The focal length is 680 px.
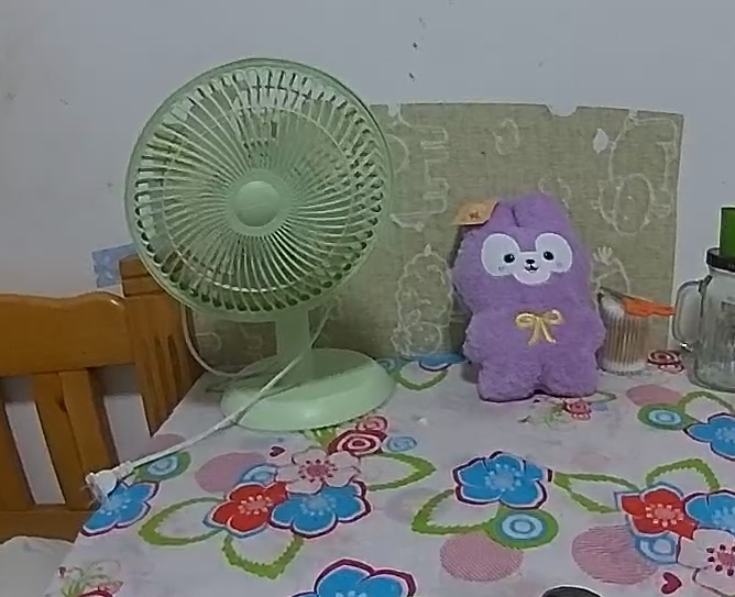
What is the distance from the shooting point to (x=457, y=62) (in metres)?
0.704

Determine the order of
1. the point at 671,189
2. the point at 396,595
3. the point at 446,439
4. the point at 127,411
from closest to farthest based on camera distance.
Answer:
1. the point at 396,595
2. the point at 446,439
3. the point at 671,189
4. the point at 127,411

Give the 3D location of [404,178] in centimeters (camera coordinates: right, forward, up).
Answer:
(3.7, 74.1, 13.2)

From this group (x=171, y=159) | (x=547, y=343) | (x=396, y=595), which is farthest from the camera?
(x=547, y=343)

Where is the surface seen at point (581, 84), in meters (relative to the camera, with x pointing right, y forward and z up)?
(0.223, 0.698, 0.244)

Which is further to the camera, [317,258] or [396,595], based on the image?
[317,258]

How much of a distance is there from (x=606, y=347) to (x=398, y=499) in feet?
1.075

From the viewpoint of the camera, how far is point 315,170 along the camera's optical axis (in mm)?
529

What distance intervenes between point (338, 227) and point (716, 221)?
0.461 m

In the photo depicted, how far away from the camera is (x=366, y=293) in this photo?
0.774m

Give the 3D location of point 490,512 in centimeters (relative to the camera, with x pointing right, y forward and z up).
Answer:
(8.4, 45.1, -15.0)

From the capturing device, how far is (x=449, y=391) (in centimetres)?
66.9

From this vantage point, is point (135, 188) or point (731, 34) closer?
point (135, 188)

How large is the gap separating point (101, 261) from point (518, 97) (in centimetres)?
51.3

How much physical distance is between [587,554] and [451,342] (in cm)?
40.8

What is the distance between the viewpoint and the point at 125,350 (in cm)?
76.4

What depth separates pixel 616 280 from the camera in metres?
0.747

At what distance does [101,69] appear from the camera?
2.394ft

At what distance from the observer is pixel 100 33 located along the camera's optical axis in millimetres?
720

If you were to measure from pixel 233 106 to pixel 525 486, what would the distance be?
0.369 m

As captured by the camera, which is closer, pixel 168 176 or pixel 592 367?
pixel 168 176

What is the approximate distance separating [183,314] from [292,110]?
0.326 m

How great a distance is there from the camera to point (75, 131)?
0.749 metres
